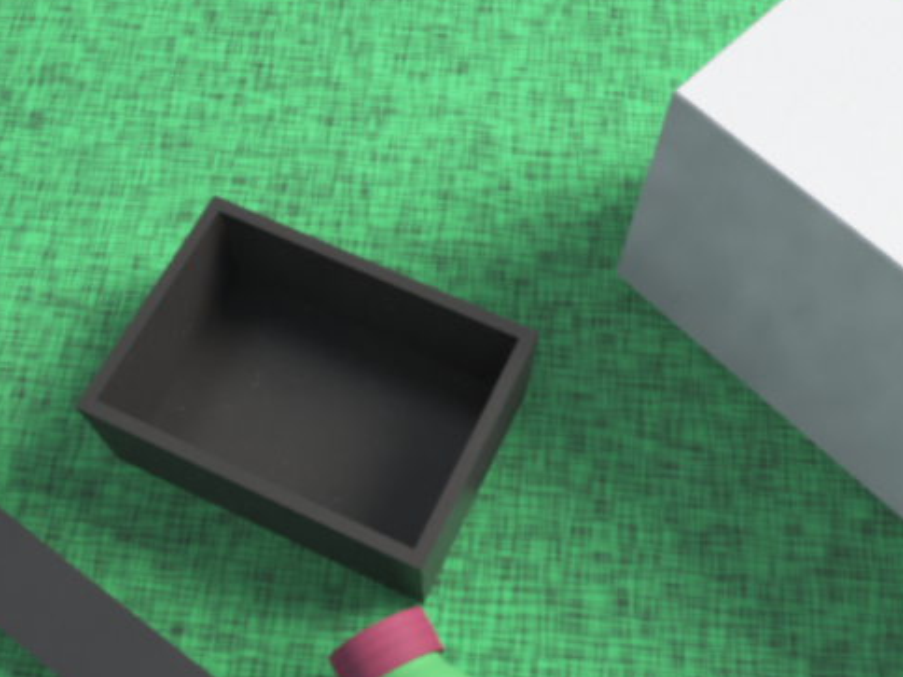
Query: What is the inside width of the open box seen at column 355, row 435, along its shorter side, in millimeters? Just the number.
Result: 72
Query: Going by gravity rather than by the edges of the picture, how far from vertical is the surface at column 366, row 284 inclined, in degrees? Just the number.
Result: 1
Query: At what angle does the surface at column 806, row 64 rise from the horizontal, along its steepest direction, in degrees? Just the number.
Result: 0
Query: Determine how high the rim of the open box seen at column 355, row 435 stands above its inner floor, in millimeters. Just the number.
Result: 41
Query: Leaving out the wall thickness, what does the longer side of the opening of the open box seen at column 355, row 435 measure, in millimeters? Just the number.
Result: 103
